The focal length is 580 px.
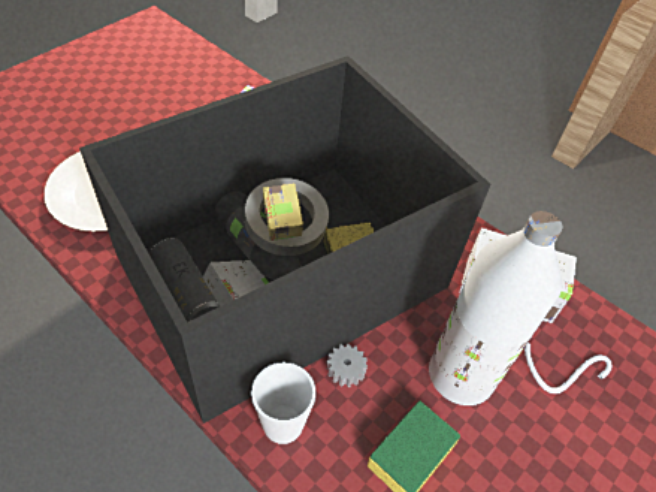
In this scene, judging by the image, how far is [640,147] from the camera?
2.537 m

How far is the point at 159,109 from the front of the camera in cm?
107.8

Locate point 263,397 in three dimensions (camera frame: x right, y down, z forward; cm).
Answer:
(-7.7, 18.0, 69.8)

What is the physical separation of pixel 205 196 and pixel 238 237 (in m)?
0.094

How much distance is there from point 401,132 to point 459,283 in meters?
0.247

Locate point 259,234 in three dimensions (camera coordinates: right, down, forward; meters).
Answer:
(-0.091, -0.016, 0.763)

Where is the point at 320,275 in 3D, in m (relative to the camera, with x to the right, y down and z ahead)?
(-0.008, 0.032, 0.621)

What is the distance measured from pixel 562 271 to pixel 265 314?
1.433 feet

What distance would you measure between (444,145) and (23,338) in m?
1.569

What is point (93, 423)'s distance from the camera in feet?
5.372

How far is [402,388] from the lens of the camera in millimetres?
771

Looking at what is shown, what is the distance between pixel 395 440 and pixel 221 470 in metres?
1.043

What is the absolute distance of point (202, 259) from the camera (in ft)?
2.853

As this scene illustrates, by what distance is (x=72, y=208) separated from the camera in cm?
90.5

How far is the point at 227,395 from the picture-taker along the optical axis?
702 millimetres

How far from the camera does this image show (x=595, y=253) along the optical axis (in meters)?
2.159

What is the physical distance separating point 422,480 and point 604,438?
0.836 feet

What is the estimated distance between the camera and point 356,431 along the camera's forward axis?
0.730 meters
